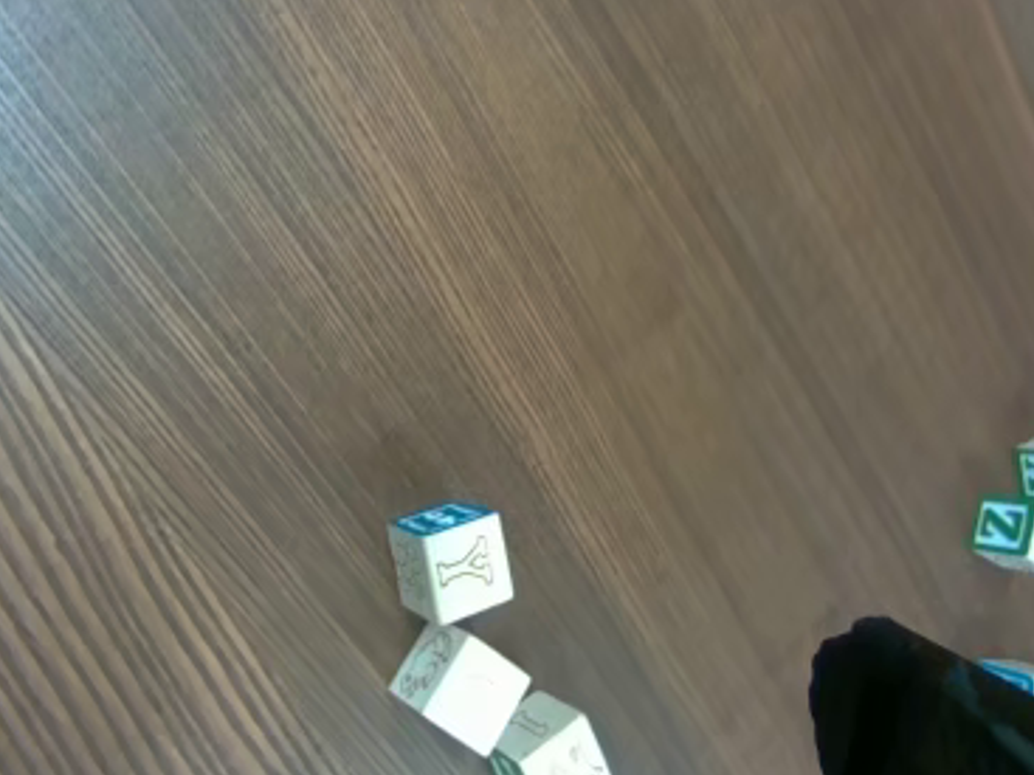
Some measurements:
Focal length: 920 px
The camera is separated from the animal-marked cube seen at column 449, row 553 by 29.8 cm.
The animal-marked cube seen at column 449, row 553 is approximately 3.7 cm in width.
